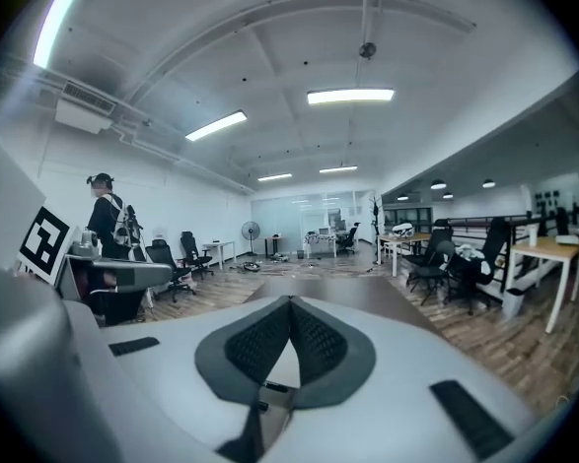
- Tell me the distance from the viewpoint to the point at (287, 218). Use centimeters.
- Around 549.8 cm.
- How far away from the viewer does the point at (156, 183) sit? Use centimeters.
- Around 241.2 cm.
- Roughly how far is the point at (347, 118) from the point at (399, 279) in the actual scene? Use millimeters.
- Around 3523 mm.
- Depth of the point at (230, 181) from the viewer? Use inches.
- Around 166.6 in.
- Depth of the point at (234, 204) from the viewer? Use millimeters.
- Around 5097 mm.
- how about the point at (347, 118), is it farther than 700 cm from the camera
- No.
